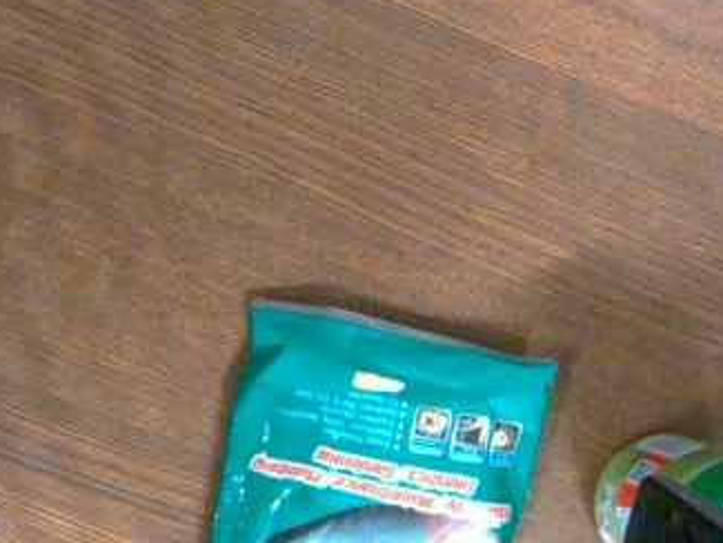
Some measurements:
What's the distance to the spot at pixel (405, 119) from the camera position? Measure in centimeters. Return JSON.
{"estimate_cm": 35.4}
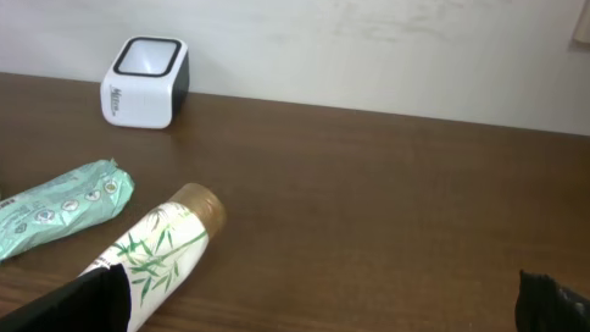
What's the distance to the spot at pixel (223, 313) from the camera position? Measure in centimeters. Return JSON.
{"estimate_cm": 29.3}
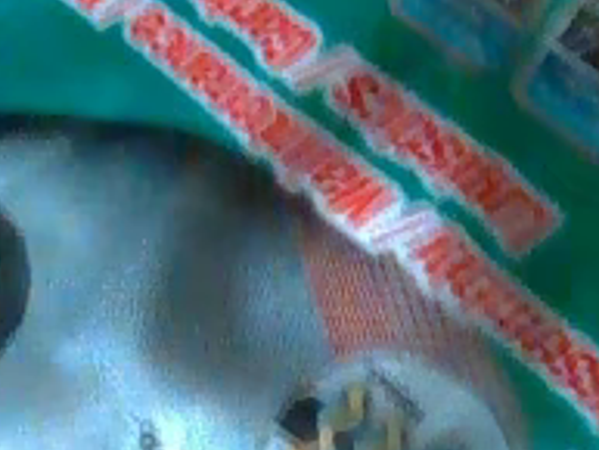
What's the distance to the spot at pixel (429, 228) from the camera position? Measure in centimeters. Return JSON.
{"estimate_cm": 12.1}
